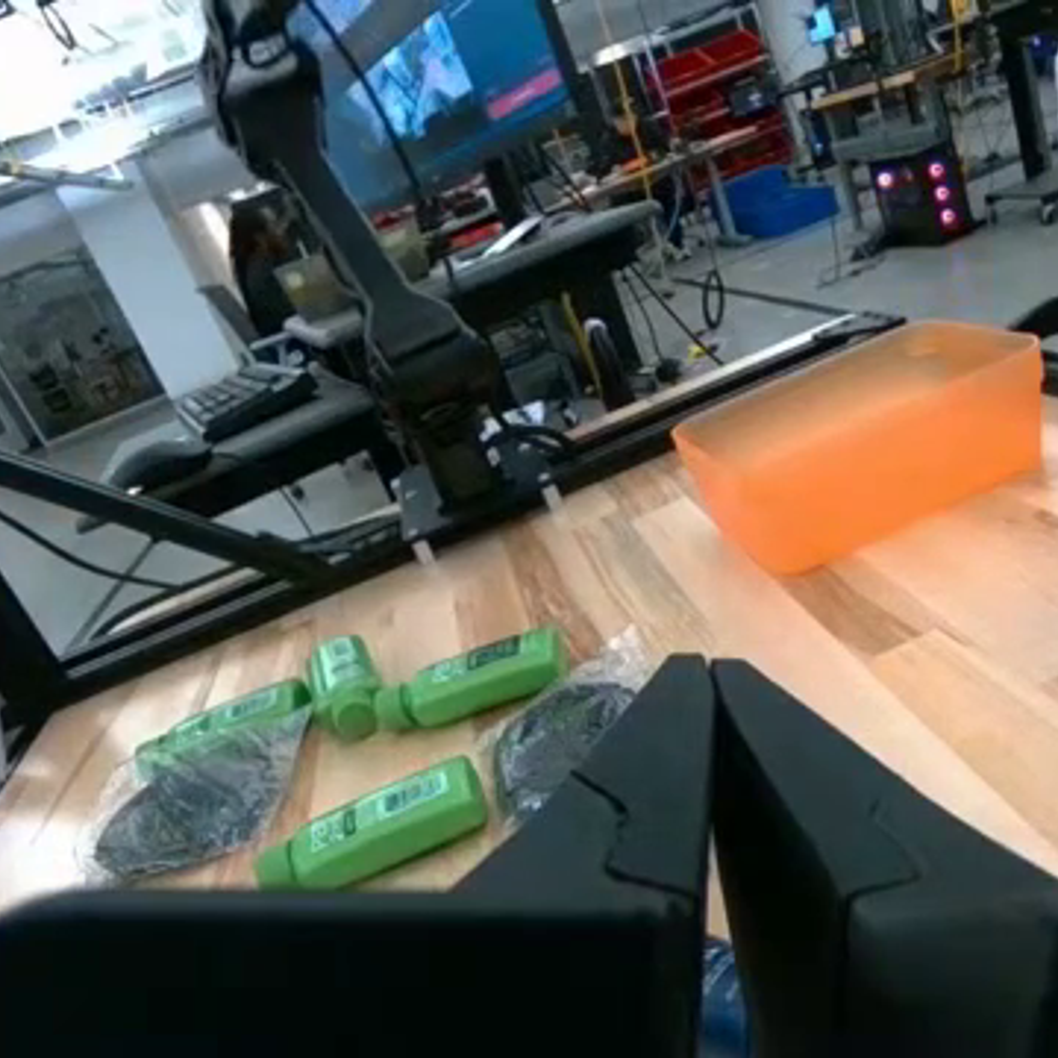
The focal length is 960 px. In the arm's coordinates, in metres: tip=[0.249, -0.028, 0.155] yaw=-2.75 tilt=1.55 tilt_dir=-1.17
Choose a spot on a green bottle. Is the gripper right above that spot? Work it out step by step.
Green bottle: at (495, 674)
Going straight down, the gripper lands: below the picture
Gap right in the picture ≈ -0.132 m
Gap up in the picture ≈ 0.325 m
Picture right, in the arm's axes = (cos(yaw), sin(yaw)) = (cos(-2.75), sin(-2.75)) = (-0.924, -0.382)
Picture up, in the arm's axes = (-sin(yaw), cos(yaw)) = (0.382, -0.924)
Move = gap right · picture right + gap up · picture up = -0.132 · (-0.924, -0.382) + 0.325 · (0.382, -0.924) = (0.246, -0.250) m
Target = tip + move = (0.249, -0.028) + (0.246, -0.250) = (0.495, -0.278) m
Length of the move = √(0.246² + (-0.250)²) = 0.351 m
Lined up (within 0.02 m)? 0.351 ≥ 0.02, so no
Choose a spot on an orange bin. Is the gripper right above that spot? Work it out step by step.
Orange bin: at (862, 442)
Going straight down, the gripper lands: below the picture
Gap right in the picture ≈ 0.077 m
Gap up in the picture ≈ 0.359 m
Picture right, in the arm's axes = (cos(yaw), sin(yaw)) = (cos(-2.75), sin(-2.75)) = (-0.924, -0.382)
Picture up, in the arm's axes = (-sin(yaw), cos(yaw)) = (0.382, -0.924)
Move = gap right · picture right + gap up · picture up = 0.077 · (-0.924, -0.382) + 0.359 · (0.382, -0.924) = (0.066, -0.361) m
Target = tip + move = (0.249, -0.028) + (0.066, -0.361) = (0.315, -0.389) m
Length of the move = √(0.066² + (-0.361)²) = 0.367 m
Lined up (within 0.02 m)? 0.367 ≥ 0.02, so no
